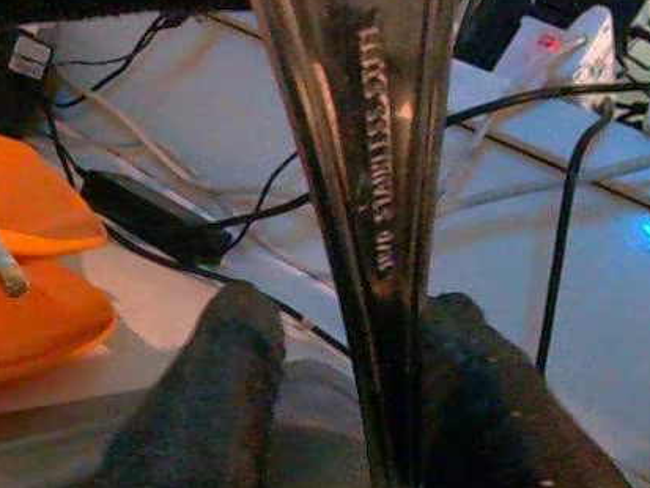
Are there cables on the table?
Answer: Yes, several cables run across the table.
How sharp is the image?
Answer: Grainy and somewhat blurry.
Checking: how far is the surface at (367, 79) from my camera right now? In cm, please.
Answer: about 7.0 cm
As seen in the photo, which lies farther from the camera: the metal utensil at (378, 203) or the surface at (600, 95)?
Answer: the surface at (600, 95)
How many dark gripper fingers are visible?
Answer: There are two dark gripper fingers.
Estimate, in the real 3D scene, the distance from the surface at (123, 224) to the metal utensil at (378, 203). In cm, please.
Answer: about 51.1 cm
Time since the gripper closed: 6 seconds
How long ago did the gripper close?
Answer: 6 seconds ago.
Work out how much farther the surface at (123, 224) lies from the camera than the surface at (494, 251) does. In cm, please.
Answer: about 8.6 cm
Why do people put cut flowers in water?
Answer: Water keeps cut flowers fresh for longer.
